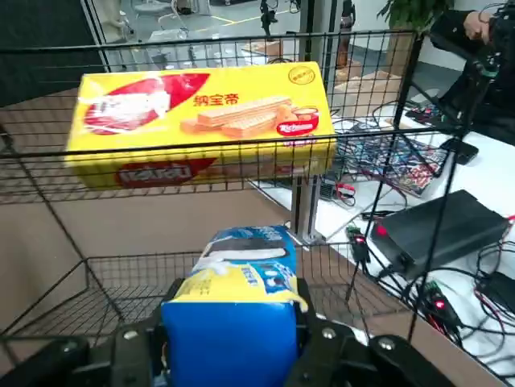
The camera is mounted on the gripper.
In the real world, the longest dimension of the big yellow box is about 19.6cm.
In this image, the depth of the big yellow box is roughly 23.6cm.
